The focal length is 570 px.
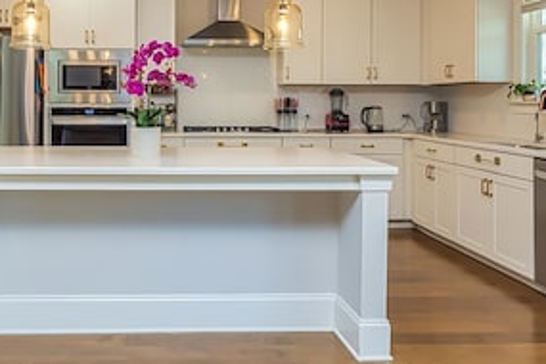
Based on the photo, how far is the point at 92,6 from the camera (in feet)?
15.3

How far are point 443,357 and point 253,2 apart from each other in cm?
381

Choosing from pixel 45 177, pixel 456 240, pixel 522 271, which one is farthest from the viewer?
pixel 456 240

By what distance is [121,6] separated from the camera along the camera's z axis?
4.71 m

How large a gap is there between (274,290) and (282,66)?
290 cm

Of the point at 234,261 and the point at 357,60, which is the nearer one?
the point at 234,261

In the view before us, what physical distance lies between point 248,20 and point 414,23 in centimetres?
159

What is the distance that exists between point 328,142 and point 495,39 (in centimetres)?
159

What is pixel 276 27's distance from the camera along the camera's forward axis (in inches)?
115

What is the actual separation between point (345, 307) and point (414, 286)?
1.12 m

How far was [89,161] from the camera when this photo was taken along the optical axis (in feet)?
8.42

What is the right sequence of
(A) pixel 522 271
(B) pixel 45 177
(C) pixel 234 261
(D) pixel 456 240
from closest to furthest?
(B) pixel 45 177
(C) pixel 234 261
(A) pixel 522 271
(D) pixel 456 240

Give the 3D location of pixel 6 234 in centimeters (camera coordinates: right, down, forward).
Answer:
(-134, 26, 276)

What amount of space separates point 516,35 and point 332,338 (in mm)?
3123

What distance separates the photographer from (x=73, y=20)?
4654mm

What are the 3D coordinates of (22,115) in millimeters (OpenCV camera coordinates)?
(-2098, -545, 4481)

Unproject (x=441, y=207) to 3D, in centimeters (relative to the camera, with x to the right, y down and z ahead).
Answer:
(134, 17, 502)

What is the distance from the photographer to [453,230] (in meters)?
4.86

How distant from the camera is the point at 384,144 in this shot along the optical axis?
5416 millimetres

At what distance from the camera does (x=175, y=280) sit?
298cm

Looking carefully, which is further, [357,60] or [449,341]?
[357,60]

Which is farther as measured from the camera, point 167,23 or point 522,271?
point 167,23

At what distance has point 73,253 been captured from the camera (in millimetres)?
2837
